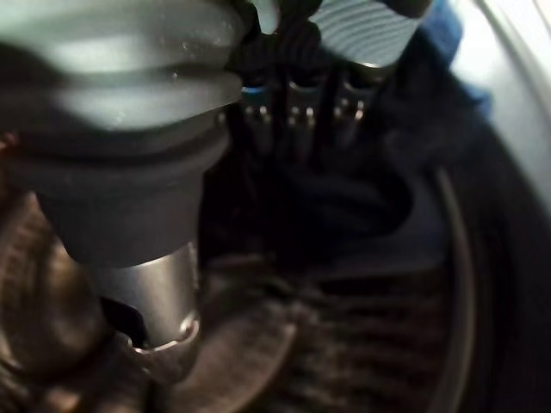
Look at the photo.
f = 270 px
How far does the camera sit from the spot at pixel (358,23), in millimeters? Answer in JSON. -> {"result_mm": 74}
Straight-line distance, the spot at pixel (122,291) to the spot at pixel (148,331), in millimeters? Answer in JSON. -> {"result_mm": 17}
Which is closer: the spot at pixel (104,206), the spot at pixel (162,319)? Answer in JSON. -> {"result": "spot at pixel (104,206)"}
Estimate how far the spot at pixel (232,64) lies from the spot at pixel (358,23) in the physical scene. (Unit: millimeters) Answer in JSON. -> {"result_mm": 38}
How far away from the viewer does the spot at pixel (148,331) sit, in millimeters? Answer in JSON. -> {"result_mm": 83}
